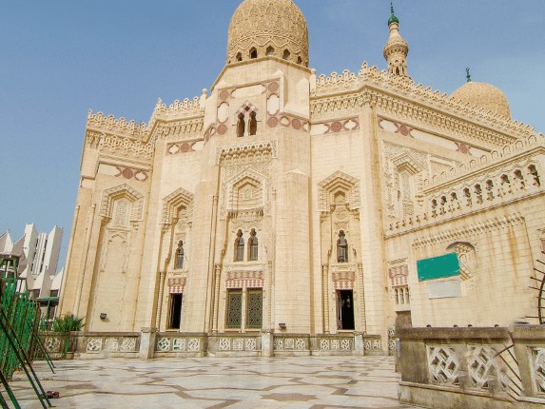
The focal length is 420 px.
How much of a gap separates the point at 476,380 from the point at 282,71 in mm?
18422

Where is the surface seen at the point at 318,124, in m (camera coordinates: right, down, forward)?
(2.17, -3.82, 20.03)

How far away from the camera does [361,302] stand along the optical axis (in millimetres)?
17084

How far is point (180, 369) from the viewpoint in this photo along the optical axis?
8840 mm

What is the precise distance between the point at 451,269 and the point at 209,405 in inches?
477

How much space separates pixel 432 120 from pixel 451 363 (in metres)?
18.9

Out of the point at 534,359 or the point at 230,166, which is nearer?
the point at 534,359

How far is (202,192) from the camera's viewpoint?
62.9 ft

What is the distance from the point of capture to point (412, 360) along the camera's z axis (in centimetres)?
455

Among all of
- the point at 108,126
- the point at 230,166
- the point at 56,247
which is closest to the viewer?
the point at 230,166

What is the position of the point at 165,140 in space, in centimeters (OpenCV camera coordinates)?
(-565, -338, 2218)

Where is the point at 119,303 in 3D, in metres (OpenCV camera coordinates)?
(-7.18, 4.65, 19.82)

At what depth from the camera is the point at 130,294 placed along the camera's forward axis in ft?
65.1

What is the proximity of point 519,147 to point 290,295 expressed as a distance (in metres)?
10.4

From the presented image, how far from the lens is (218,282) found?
58.8 feet

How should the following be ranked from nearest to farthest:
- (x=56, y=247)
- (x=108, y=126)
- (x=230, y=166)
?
(x=230, y=166) < (x=108, y=126) < (x=56, y=247)

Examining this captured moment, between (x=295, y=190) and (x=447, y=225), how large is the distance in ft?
20.5

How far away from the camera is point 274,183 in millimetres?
18404

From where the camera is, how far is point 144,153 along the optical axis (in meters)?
22.6

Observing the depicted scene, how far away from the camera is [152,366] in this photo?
9.59 m

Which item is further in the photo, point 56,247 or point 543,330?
point 56,247

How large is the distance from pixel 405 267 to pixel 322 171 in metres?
5.63
